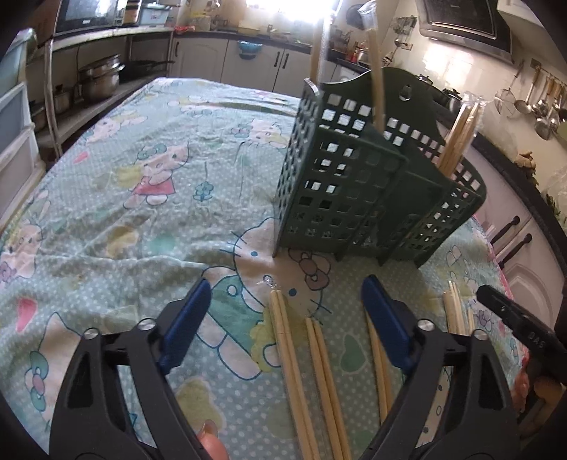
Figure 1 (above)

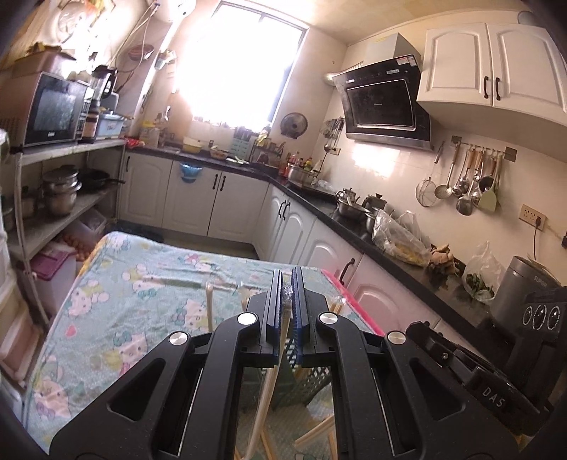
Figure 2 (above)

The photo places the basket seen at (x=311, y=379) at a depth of 9.4 inches.
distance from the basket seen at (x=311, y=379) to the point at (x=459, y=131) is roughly 53.5 inches
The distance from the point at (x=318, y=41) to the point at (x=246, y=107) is 49.8 inches.
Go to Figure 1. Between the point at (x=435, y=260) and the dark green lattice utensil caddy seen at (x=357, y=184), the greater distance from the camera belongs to the point at (x=435, y=260).
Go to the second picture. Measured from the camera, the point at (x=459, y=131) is 33.3 inches away.
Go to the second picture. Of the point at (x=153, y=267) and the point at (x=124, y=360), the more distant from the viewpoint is the point at (x=153, y=267).
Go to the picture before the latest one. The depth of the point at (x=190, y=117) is 11.7 inches.
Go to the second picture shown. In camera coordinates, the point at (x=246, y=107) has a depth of 80.9 inches.
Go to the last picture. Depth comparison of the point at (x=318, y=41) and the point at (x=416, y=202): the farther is the point at (x=318, y=41).
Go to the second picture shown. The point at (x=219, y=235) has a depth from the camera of 72.8 inches.
